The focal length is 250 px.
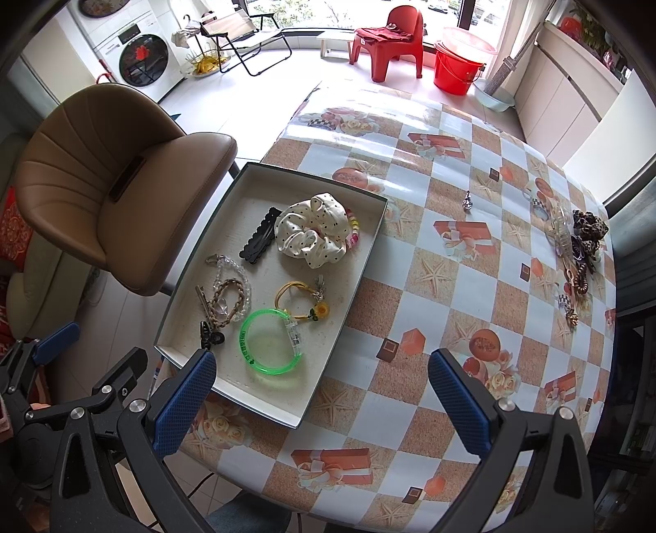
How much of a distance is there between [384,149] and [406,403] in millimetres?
371

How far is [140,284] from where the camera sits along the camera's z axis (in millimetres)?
474

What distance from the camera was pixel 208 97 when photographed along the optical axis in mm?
1331

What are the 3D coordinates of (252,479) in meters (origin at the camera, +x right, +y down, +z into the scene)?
(-0.088, 0.253, 0.237)

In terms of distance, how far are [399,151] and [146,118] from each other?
729 mm

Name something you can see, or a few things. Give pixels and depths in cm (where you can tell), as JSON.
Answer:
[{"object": "black hair clip", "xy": [259, 238], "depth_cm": 32.2}, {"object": "green bangle", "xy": [271, 347]}, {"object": "shallow grey tray", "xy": [230, 197], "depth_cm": 32.8}, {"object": "red stool", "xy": [390, 46]}, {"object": "checked tablecloth", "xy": [451, 287], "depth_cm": 29.6}, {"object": "small silver charm", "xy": [468, 201], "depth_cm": 32.6}]

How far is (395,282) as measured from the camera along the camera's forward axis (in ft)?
0.997

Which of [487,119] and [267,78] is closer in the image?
[487,119]

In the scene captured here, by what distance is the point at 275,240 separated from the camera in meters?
0.325

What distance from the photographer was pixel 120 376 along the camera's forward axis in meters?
0.110

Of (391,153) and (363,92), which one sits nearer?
(391,153)

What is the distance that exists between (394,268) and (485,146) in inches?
12.73

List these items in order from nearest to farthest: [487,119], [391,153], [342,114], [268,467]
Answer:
[268,467], [391,153], [342,114], [487,119]

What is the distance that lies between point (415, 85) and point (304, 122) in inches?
56.39

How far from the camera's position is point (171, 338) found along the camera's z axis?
29.7cm

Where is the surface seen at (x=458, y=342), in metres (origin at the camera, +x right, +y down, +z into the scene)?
(0.172, 0.078, 0.276)

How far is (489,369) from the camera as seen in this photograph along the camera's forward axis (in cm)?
26.1

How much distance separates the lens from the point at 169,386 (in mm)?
80
